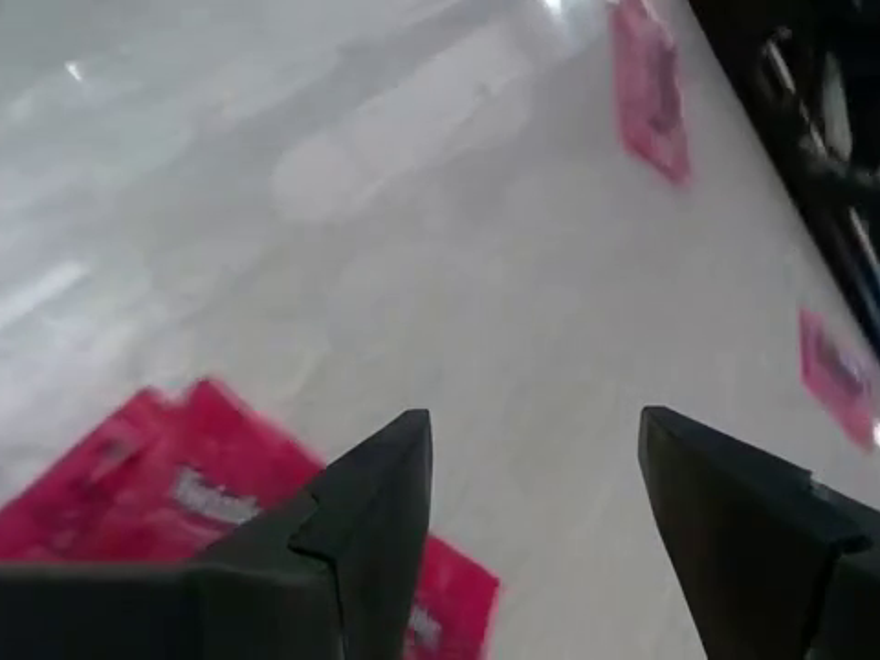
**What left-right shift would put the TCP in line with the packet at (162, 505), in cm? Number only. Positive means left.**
7.4

